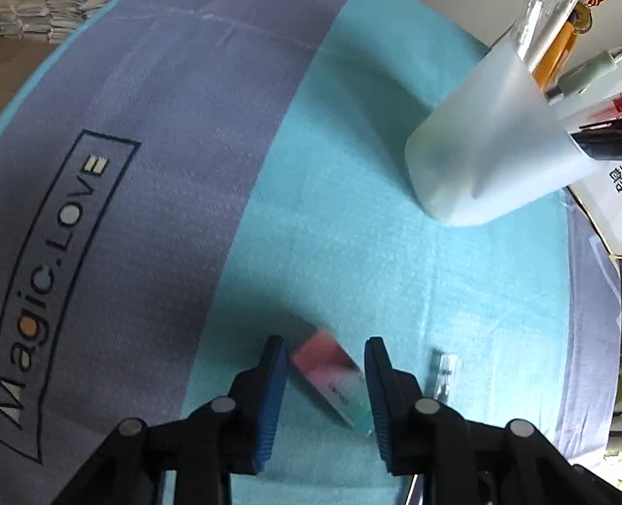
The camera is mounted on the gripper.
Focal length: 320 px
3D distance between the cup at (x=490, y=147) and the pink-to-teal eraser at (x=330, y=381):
0.121 m
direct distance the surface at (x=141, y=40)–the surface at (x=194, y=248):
0.148 m
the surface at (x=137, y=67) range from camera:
0.141 m
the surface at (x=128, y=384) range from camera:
0.104 m
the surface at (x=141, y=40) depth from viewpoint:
0.146 m
